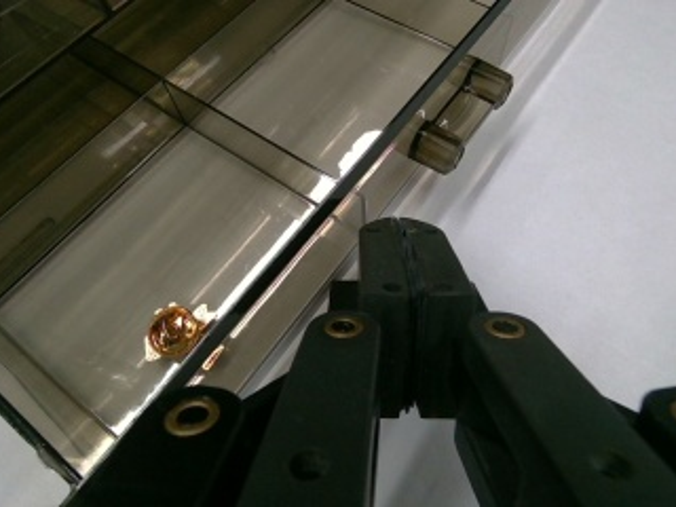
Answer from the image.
Is it more than 160 millimeters from the camera to the small gold trinket located at (174, 328)?
No
Taking depth into account, what's the distance between the smoky drawer located at (235, 191) and the small gold trinket located at (174, 328)? A rough figure will do.
43 millimeters
Give me the depth of the smoky drawer located at (235, 191). A rough figure will do.
132 millimeters
Determine whether the spot at pixel (432, 444) is located at a distance greater than 190 millimeters from the camera.
No
If I'm looking through this camera, how far away is the spot at pixel (451, 191)? A rough figure will do.
123 millimeters
Is the spot at pixel (309, 277) more distant from the camera than 150 millimeters?
No
